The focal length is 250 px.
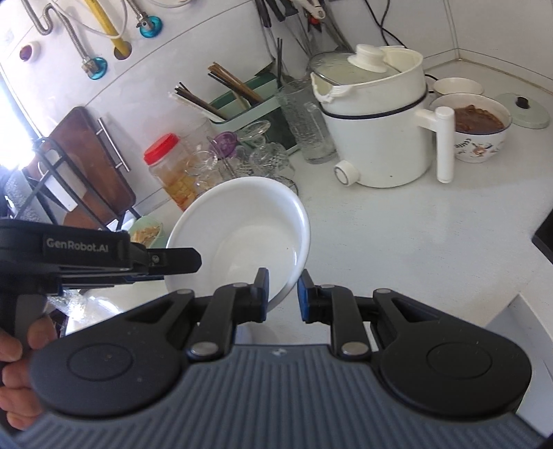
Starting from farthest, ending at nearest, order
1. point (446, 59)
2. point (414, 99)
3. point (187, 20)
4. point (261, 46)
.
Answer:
point (446, 59), point (261, 46), point (187, 20), point (414, 99)

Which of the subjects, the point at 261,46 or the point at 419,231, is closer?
the point at 419,231

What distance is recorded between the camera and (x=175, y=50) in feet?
1.470

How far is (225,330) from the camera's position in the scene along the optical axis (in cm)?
6.3

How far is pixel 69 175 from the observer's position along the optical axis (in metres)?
0.412

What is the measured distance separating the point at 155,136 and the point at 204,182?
0.236 meters

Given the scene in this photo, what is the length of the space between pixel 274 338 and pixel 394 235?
20.4 centimetres

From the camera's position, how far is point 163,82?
0.481 metres

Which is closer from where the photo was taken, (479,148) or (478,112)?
(479,148)

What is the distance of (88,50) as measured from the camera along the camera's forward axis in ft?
1.200

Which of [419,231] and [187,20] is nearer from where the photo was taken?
[419,231]

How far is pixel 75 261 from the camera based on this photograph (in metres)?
0.092

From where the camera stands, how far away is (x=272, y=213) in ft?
0.605

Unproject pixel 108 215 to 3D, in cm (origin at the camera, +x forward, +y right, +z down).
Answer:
(52.7, -42.3, 0.8)

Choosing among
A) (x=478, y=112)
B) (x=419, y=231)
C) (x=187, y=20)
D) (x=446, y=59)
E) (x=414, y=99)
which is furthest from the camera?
(x=446, y=59)

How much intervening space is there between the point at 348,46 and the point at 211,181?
1.387ft

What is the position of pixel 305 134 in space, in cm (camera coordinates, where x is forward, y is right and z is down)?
(44.8, 4.6, -14.0)

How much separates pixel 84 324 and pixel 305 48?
818 mm

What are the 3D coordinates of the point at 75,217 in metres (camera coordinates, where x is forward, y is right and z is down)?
(0.481, -0.504, 0.013)

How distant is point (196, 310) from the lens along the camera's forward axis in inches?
3.36

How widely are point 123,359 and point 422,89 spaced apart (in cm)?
37.8

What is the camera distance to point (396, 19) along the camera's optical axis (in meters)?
0.509

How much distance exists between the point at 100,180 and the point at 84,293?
0.315 meters
